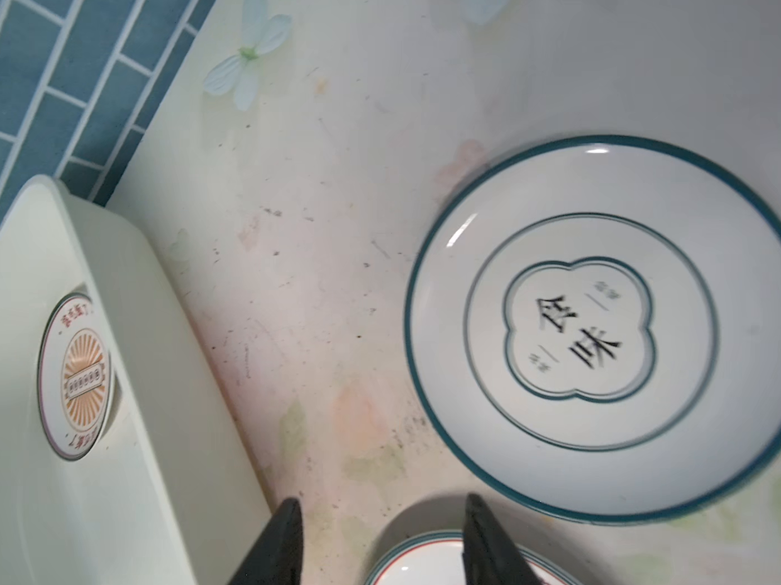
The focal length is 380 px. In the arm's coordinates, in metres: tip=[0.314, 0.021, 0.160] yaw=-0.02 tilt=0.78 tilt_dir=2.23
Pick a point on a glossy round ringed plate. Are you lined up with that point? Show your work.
Glossy round ringed plate: pixel (610, 309)
Spot straight below the gripper: (507, 417)
Error right in the picture ~ 0.056 m
Error up in the picture ~ 0.057 m
Picture right, in the arm's axes = (cos(yaw), sin(yaw)) = (cos(-0.02), sin(-0.02)) = (1.000, -0.020)
Picture up, in the arm's axes = (-sin(yaw), cos(yaw)) = (0.020, 1.000)
Move = error right * picture right + error up * picture up = 0.056 * (1.000, -0.020) + 0.057 * (0.020, 1.000) = (0.057, 0.056) m
New position = tip + move = (0.314, 0.021) + (0.057, 0.056) = (0.371, 0.077) m
Length of the move = sqrt(0.057**2 + 0.056**2) = 0.080 m
Lined up (within 0.02 m)? 0.080 >= 0.02, so no
